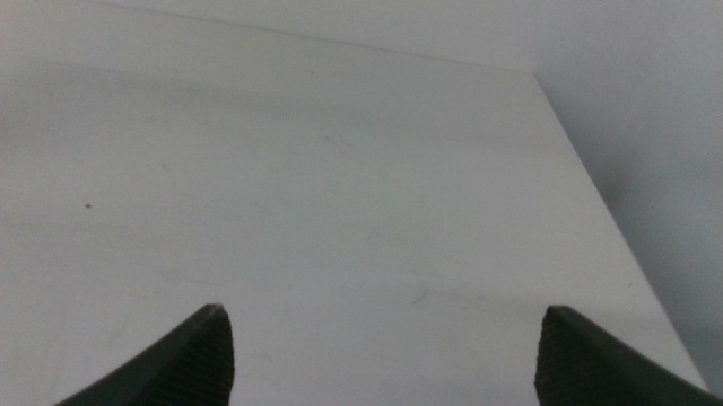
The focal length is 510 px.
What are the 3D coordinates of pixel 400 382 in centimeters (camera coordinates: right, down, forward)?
(2.0, 9.2, 26.0)

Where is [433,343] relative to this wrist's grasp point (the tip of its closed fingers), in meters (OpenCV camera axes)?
(0.033, 0.047, 0.164)

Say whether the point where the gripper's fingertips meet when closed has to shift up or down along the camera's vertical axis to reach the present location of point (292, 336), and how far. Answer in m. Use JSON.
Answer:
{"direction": "down", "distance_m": 0.039}

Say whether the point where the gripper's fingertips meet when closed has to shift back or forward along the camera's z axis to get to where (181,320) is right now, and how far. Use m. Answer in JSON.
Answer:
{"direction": "forward", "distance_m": 0.147}

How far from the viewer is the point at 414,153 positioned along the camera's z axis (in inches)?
17.02

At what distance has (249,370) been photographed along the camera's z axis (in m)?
0.25

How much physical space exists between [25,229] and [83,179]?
0.167 feet

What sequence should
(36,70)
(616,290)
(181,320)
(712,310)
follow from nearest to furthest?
1. (181,320)
2. (616,290)
3. (36,70)
4. (712,310)

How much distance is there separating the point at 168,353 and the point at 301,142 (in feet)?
1.09

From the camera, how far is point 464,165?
433 millimetres

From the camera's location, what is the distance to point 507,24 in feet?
1.93

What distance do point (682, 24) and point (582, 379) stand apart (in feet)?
2.00

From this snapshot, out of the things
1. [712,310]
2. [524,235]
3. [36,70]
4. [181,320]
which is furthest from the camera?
[712,310]

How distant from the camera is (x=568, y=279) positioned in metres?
0.35

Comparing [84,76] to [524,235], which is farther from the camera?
[84,76]

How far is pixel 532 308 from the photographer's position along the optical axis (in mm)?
319

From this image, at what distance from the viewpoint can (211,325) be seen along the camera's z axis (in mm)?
101

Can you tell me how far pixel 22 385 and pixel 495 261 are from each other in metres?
0.27

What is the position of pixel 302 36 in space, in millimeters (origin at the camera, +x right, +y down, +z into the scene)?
(-67, -187, 577)

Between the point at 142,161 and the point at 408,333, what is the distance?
0.22 m

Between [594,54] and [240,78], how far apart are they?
41.2cm

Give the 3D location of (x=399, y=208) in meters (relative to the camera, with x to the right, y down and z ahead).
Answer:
(0.028, 0.004, 0.372)

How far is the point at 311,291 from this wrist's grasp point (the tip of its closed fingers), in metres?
0.18

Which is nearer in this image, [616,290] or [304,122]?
[616,290]

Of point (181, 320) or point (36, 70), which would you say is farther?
point (36, 70)

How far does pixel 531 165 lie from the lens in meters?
0.45

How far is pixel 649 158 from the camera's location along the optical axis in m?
0.60
